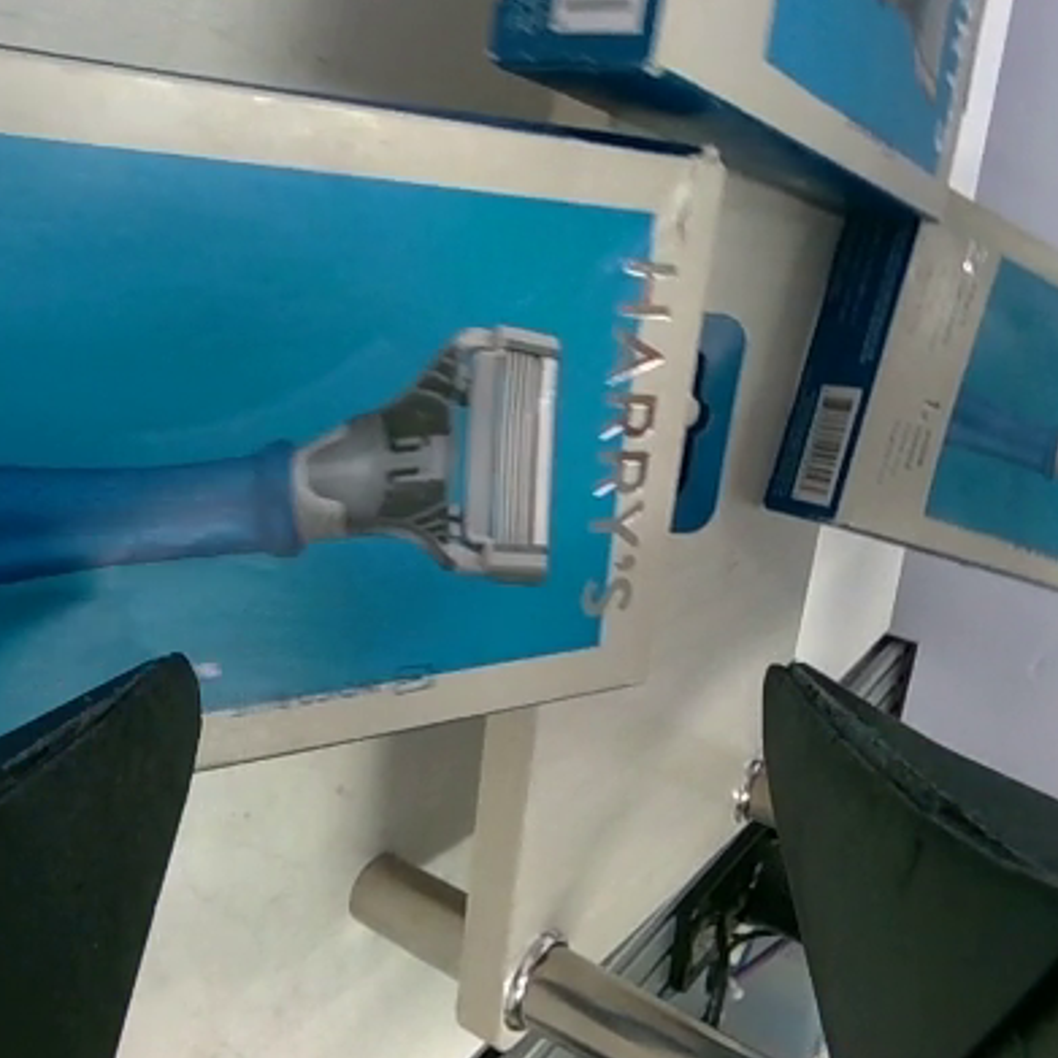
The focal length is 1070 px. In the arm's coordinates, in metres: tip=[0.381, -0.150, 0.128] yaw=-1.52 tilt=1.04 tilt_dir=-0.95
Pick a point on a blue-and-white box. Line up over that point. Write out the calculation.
Blue-and-white box: at (780, 28)
Spot straight below the gripper: (240, 588)
Gap right in the picture: about 0.112 m
Gap up in the picture: about 0.088 m
Picture right, in the arm's axes = (cos(yaw), sin(yaw)) = (cos(-1.52), sin(-1.52)) = (0.051, -0.999)
Picture up, in the arm's axes = (-sin(yaw), cos(yaw)) = (0.999, 0.051)
Move = gap right * picture right + gap up * picture up = 0.112 * (0.051, -0.999) + 0.088 * (0.999, 0.051) = (0.094, -0.107) m
New position = tip + move = (0.381, -0.150) + (0.094, -0.107) = (0.475, -0.257) m
Length of the move = sqrt(0.094^2 + (-0.107)^2) = 0.142 m
Lined up to begin with (within 0.02 m)? 0.142 >= 0.02, so no
